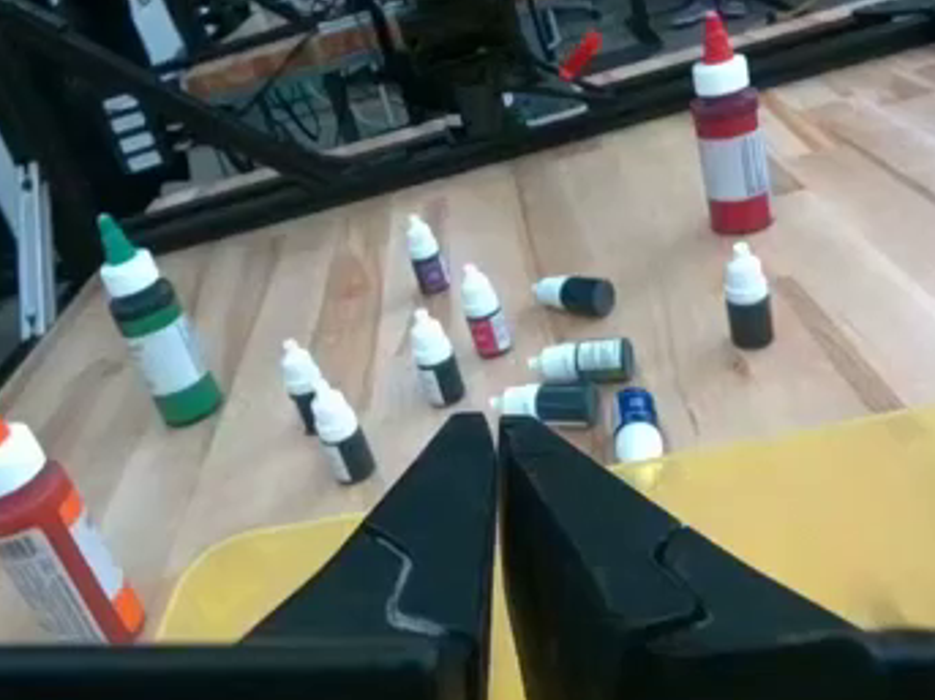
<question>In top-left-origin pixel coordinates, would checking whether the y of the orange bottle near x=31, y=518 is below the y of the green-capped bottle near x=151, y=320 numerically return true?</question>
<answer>no</answer>
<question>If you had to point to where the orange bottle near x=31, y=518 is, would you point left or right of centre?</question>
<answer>left</answer>
